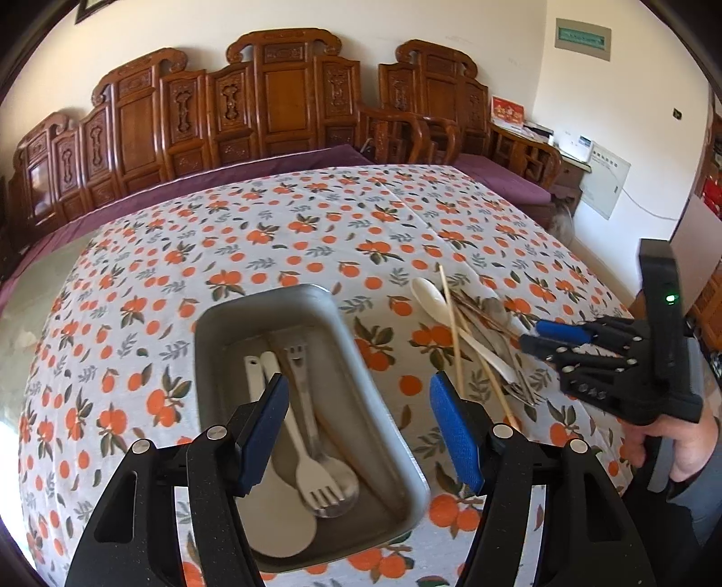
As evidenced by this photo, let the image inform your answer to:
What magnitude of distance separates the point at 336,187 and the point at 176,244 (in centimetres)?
33.0

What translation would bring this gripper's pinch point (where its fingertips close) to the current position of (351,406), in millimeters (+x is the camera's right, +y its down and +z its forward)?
(-7, 48, 90)

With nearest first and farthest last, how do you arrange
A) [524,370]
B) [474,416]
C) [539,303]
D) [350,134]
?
1. [474,416]
2. [524,370]
3. [539,303]
4. [350,134]

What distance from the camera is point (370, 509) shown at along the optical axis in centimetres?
16.3

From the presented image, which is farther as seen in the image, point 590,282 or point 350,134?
point 350,134

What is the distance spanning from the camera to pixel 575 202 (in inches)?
52.16

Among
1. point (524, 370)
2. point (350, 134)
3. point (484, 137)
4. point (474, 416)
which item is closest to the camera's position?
point (474, 416)

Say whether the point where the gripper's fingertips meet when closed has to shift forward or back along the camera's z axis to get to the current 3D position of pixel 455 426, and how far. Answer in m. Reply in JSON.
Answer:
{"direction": "back", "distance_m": 0.042}

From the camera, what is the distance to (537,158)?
3.455 ft

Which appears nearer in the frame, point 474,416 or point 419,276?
point 474,416

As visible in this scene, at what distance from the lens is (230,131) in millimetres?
929

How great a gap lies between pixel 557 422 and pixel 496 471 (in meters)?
0.23

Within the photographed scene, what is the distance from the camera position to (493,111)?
1.24 m

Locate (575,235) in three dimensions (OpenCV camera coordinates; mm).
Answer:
(1466, -494, 1433)

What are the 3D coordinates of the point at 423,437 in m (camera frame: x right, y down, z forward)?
(0.051, 0.106, 0.205)

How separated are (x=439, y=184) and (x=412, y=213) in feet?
0.67

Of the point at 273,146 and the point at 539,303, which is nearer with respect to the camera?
the point at 539,303

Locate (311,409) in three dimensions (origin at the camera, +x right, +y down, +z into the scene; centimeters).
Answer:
(-4.0, 8.2, 20.9)

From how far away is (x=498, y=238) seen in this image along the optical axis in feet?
1.44

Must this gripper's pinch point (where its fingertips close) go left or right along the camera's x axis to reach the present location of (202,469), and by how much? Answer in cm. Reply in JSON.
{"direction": "left", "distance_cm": 4.2}

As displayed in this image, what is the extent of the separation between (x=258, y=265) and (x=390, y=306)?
0.586ft

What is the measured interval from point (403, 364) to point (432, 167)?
649mm

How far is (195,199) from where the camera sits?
496 mm

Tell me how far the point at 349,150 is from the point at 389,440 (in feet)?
3.94

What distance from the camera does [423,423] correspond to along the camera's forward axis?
0.21 m

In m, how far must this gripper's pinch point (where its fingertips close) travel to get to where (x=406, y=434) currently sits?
0.11

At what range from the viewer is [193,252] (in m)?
0.36
